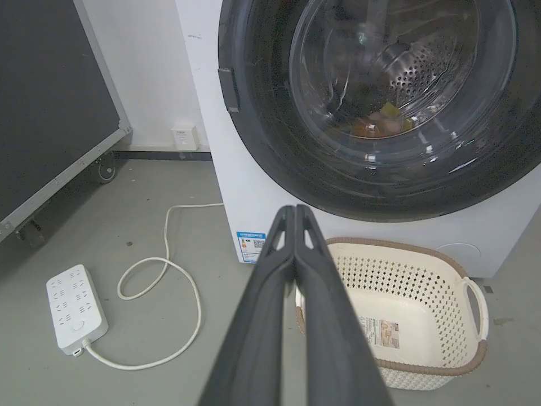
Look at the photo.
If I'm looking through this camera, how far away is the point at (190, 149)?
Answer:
120.7cm
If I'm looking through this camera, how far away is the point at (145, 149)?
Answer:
128.4cm
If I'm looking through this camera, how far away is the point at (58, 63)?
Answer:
88.3cm
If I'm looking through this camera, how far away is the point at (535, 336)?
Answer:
50.4cm
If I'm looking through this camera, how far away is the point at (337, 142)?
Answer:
48.5cm
